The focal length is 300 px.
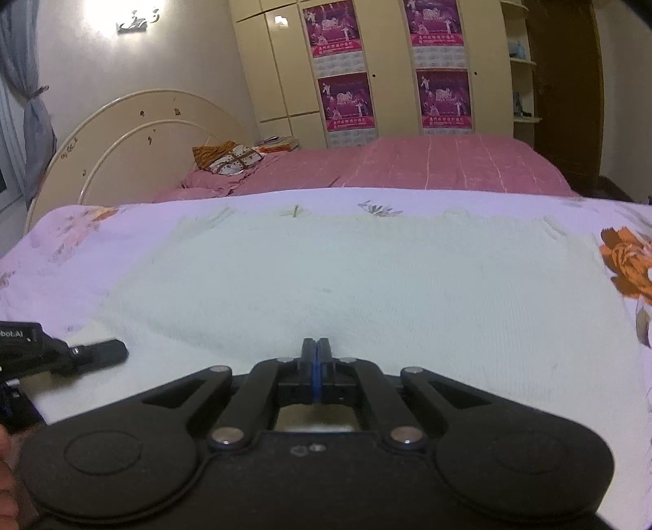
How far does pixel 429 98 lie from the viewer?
1940 millimetres

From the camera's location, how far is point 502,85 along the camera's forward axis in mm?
1639

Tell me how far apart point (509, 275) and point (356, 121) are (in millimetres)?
2447

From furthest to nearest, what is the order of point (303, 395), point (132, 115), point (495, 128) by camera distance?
point (495, 128)
point (132, 115)
point (303, 395)

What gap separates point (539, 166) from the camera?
3.555 ft

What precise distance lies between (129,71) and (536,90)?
3104 millimetres

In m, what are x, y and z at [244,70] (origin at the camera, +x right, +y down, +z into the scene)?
(-0.642, -1.820, 2.145)

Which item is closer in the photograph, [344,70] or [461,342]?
[461,342]

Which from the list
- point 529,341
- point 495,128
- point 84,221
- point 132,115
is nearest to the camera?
point 529,341

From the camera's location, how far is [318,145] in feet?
8.114

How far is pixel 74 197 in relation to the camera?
1005 millimetres

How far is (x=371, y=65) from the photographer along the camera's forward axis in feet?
6.232

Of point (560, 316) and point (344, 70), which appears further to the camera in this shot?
point (344, 70)

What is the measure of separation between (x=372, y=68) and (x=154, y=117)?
1614 millimetres

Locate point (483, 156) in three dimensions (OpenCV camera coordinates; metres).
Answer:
(0.817, -0.602, 1.251)

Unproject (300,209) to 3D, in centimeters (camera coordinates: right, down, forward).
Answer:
(-1.9, -7.5, 32.3)

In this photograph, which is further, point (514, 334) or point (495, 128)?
point (495, 128)

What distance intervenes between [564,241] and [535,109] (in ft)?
9.357

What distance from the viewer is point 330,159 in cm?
168.0

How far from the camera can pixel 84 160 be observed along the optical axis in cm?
101.7

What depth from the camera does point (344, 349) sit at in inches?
5.81

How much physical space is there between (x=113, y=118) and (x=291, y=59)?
156.7cm

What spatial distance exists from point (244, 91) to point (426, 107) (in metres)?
1.520
